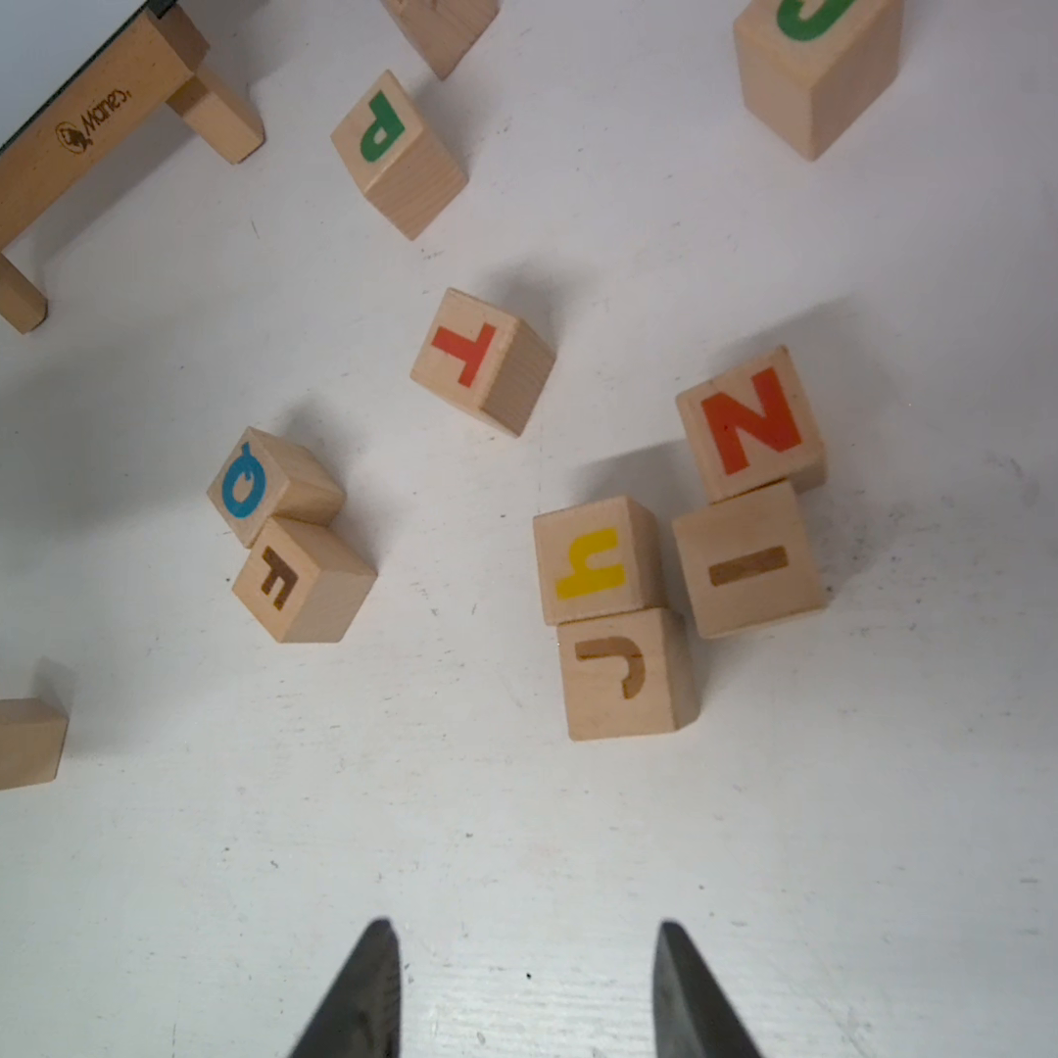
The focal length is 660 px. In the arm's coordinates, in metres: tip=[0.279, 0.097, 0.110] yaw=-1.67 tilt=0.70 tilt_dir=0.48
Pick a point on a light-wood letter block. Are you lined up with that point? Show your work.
Light-wood letter block: pixel (751, 573)
Going straight down, the gripper lands at: (681, 811)
Error right in the image ~ 0.024 m
Error up in the image ~ 0.060 m
Image right, in the arm's axes = (cos(yaw), sin(yaw)) = (cos(-1.67), sin(-1.67)) = (-0.099, -0.995)
Image up, in the arm's axes = (-sin(yaw), cos(yaw)) = (0.995, -0.099)
Move = error right * image right + error up * image up = 0.024 * (-0.099, -0.995) + 0.060 * (0.995, -0.099) = (0.057, -0.030) m
Goal = tip + move = (0.279, 0.097) + (0.057, -0.030) = (0.336, 0.067) m
Length of the move = sqrt(0.057**2 + (-0.030)**2) = 0.064 m
Lined up (within 0.02 m)? 0.064 >= 0.02, so no
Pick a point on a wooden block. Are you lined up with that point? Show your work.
Wooden block: pixel (817, 51)
Going straight down, the gripper lands at: (681, 811)
Error right in the image ~ 0.042 m
Error up in the image ~ 0.181 m
Image right, in the arm's axes = (cos(yaw), sin(yaw)) = (cos(-1.67), sin(-1.67)) = (-0.099, -0.995)
Image up, in the arm's axes = (-sin(yaw), cos(yaw)) = (0.995, -0.099)
Move = error right * image right + error up * image up = 0.042 * (-0.099, -0.995) + 0.181 * (0.995, -0.099) = (0.176, -0.060) m
Goal = tip + move = (0.279, 0.097) + (0.176, -0.060) = (0.455, 0.037) m
Length of the move = sqrt(0.176**2 + (-0.060)**2) = 0.186 m
Lined up (within 0.02 m)? 0.186 >= 0.02, so no
